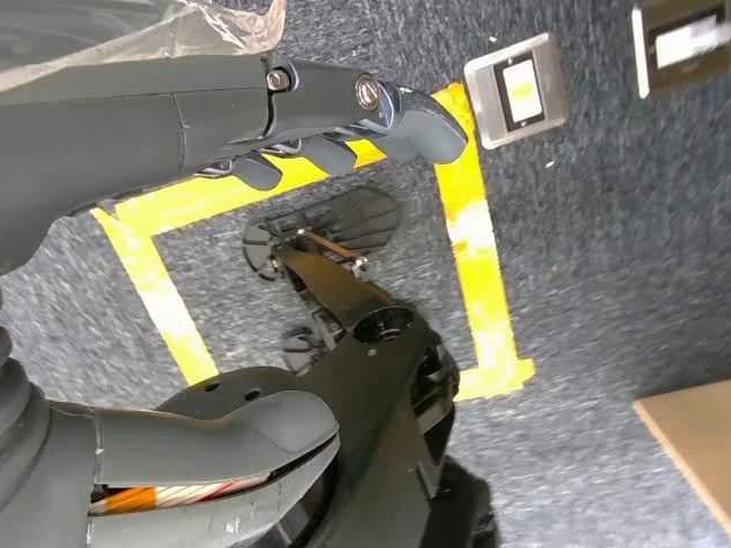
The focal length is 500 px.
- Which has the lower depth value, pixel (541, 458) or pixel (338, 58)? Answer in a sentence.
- Comparing how far pixel (541, 458) and pixel (338, 58) are from the camera, the nearer is pixel (338, 58).
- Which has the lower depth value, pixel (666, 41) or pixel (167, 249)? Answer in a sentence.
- Comparing how far pixel (666, 41) and pixel (167, 249) are from the camera, the nearer is pixel (666, 41).
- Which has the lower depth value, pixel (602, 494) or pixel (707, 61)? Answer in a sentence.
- Comparing how far pixel (602, 494) and pixel (707, 61) are from the camera, the nearer is pixel (707, 61).
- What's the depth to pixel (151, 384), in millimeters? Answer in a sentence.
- From the viewpoint of this photo, pixel (151, 384) is 865 millimeters away.
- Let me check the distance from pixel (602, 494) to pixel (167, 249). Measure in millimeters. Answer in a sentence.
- Pixel (602, 494) and pixel (167, 249) sit about 942 millimeters from each other.
